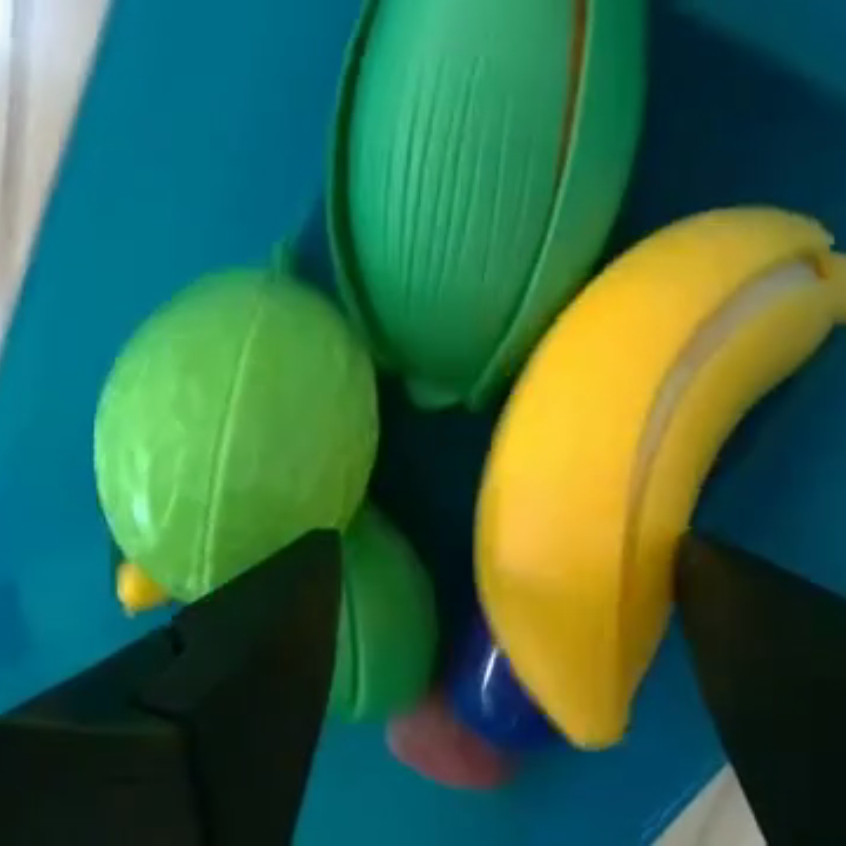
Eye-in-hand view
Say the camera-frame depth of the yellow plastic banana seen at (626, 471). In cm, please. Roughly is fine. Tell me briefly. 10 centimetres from the camera.
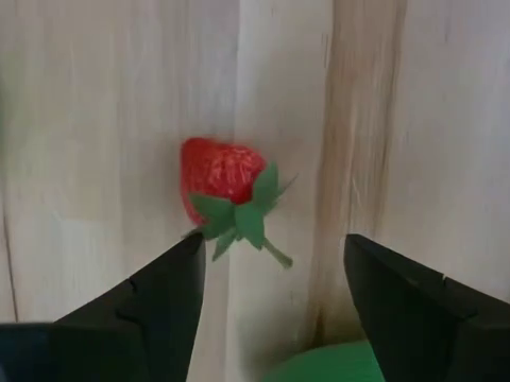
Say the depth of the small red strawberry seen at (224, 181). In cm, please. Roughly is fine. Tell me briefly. 11 centimetres from the camera.
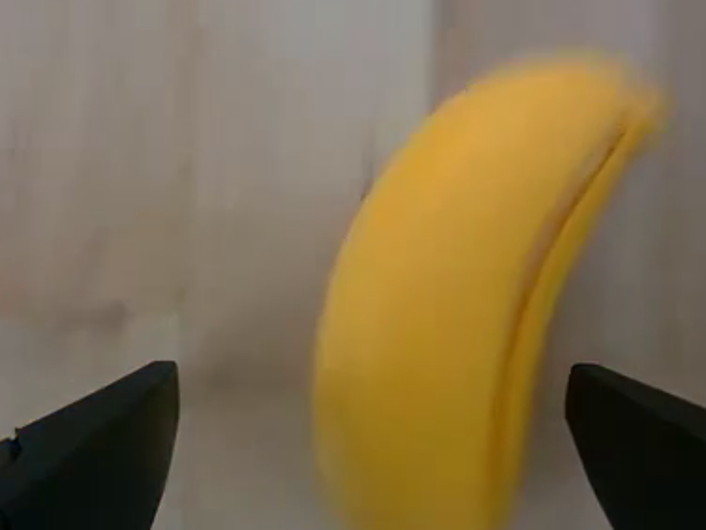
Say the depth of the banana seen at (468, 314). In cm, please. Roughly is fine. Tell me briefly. 11 centimetres from the camera.
